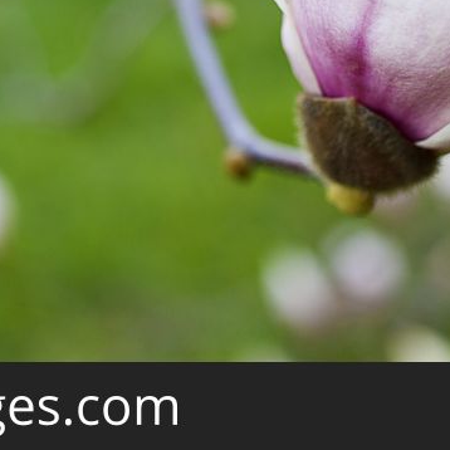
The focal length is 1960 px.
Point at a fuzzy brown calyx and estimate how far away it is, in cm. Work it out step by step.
Pixel: (360, 146)
Edge pixels: (297, 113), (425, 179)
Apparent span = √((425 − 297)² + (179 − 113)²) = 144 px
True span ≈ 2.5 cm
Depth = focal length × true span / apparent span = 1960 × 2.5 / 144 = 34.0 cm
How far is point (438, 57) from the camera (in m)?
0.317
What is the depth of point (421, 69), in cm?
32.0
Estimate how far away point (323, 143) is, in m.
0.344
